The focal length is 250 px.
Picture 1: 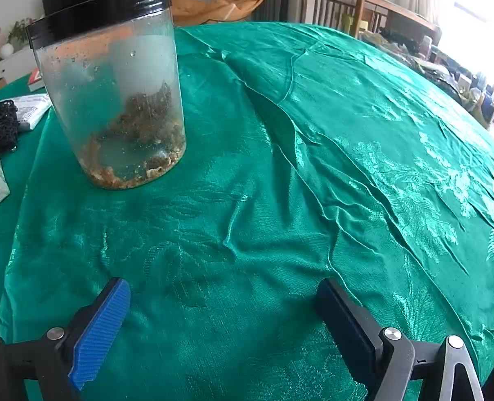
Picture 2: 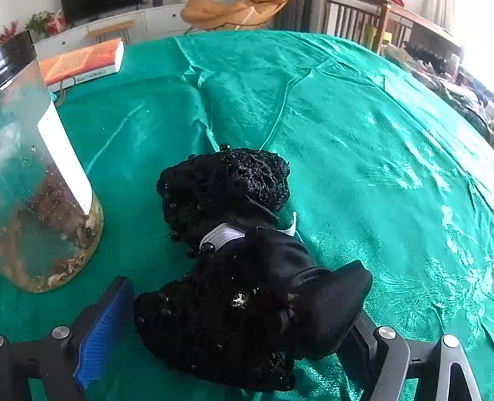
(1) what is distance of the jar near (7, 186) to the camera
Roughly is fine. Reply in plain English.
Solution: Seen from the camera, the jar near (7, 186) lies at a depth of 61 mm.
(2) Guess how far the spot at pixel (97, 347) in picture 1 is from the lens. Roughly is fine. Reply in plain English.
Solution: Relative to the camera, the spot at pixel (97, 347) in picture 1 sits at a depth of 68 mm.
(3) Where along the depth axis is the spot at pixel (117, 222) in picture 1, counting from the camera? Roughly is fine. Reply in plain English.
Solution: The camera sees the spot at pixel (117, 222) in picture 1 at a depth of 134 mm.
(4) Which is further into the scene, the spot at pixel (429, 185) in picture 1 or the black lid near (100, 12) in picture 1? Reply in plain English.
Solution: Between the black lid near (100, 12) in picture 1 and the spot at pixel (429, 185) in picture 1, the one that lies farther from the camera is the spot at pixel (429, 185) in picture 1.
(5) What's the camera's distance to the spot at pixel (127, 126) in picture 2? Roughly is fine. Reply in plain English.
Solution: As far as I can tell, the spot at pixel (127, 126) in picture 2 is 199 mm from the camera.
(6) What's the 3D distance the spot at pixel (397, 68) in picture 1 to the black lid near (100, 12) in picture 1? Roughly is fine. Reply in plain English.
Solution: The estimated distance from the black lid near (100, 12) in picture 1 to the spot at pixel (397, 68) in picture 1 is 531 mm.
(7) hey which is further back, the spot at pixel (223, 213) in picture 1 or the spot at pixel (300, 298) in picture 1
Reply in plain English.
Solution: For the spot at pixel (223, 213) in picture 1 versus the spot at pixel (300, 298) in picture 1, the deeper object is the spot at pixel (223, 213) in picture 1.
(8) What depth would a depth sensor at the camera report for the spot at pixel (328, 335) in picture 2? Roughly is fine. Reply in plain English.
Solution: The spot at pixel (328, 335) in picture 2 sits 63 mm from the camera.
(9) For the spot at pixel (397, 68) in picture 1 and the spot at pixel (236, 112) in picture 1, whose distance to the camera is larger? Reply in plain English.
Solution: Depth comparison of the spot at pixel (397, 68) in picture 1 and the spot at pixel (236, 112) in picture 1: the farther is the spot at pixel (397, 68) in picture 1.
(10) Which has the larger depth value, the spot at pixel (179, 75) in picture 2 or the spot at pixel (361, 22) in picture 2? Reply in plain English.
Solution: Of the spot at pixel (179, 75) in picture 2 and the spot at pixel (361, 22) in picture 2, the one with the larger depth is the spot at pixel (361, 22) in picture 2.
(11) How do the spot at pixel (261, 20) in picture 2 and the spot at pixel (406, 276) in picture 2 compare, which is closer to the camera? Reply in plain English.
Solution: In the comparison between the spot at pixel (261, 20) in picture 2 and the spot at pixel (406, 276) in picture 2, the closer to the camera is the spot at pixel (406, 276) in picture 2.
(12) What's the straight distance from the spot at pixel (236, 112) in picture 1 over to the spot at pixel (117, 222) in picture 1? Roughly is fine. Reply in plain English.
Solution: Measured point to point, the spot at pixel (236, 112) in picture 1 and the spot at pixel (117, 222) in picture 1 are 137 mm apart.
